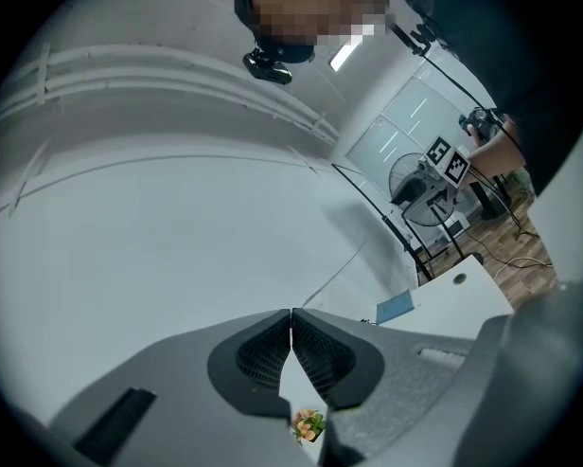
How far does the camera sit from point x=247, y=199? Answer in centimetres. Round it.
83 cm.
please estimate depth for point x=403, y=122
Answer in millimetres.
1803 mm.
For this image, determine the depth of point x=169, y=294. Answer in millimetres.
340 mm.
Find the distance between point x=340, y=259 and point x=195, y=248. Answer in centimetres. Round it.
81 cm.
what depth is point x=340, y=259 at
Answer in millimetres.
902 mm.
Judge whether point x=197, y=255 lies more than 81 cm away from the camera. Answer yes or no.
No.
